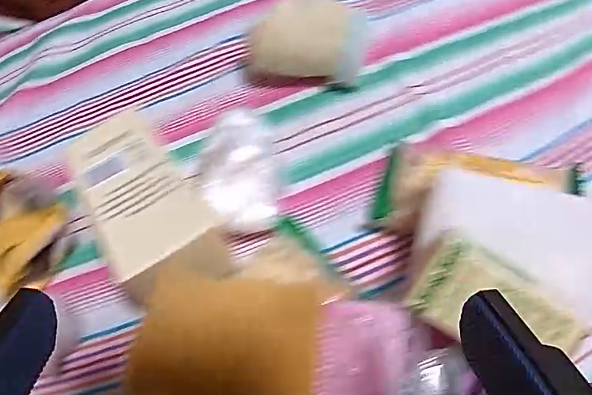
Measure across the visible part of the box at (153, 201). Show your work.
Physical span ~ 5.4 cm
Edge pixels: (92, 227), (192, 186)
Span in pixels = sqrt((192 - 92)**2 + (227 - 186)**2) = 108 px
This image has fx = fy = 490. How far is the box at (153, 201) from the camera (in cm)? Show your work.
Distance from the camera = focal length * physical span / span in pixels = 490 * 5.4 / 108 = 24.5 cm
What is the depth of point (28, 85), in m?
0.388
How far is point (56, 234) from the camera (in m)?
0.262
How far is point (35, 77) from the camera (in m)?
0.393
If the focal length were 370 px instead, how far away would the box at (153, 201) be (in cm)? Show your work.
Distance from the camera = focal length * physical span / span in pixels = 370 * 5.4 / 108 = 18.5 cm
